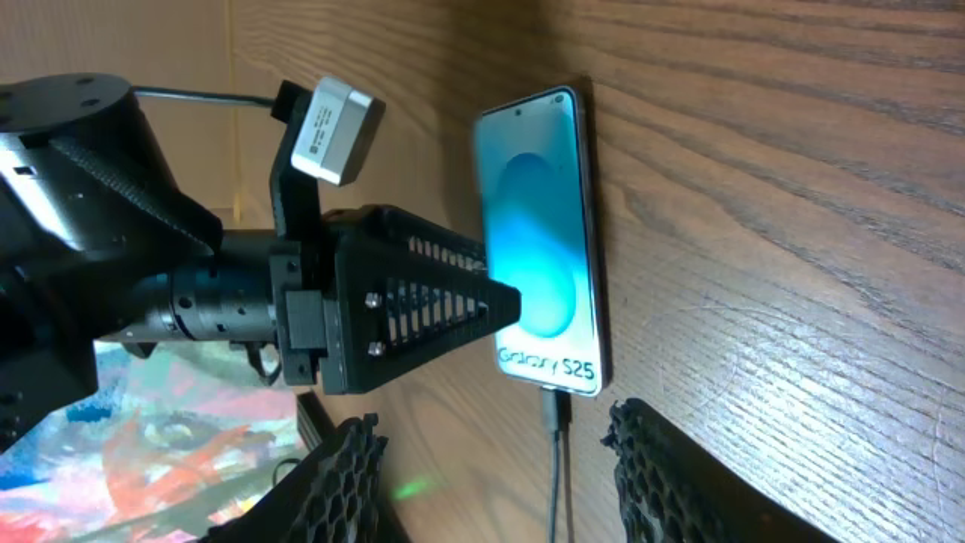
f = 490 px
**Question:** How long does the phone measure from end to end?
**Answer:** approx. 14.5 centimeters

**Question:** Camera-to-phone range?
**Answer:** approx. 23.8 centimeters

